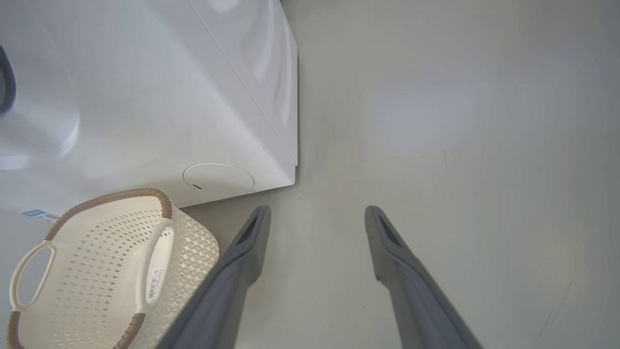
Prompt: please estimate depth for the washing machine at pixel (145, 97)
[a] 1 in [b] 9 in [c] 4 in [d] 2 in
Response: b

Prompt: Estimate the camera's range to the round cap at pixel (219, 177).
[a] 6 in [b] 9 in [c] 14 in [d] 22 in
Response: c

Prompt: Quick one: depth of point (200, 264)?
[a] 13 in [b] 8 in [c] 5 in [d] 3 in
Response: a

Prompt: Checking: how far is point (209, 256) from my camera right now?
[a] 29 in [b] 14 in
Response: b

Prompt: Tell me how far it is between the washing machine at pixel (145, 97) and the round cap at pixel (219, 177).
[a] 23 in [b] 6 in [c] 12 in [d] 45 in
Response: b

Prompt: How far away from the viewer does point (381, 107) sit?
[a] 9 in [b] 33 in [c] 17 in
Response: c

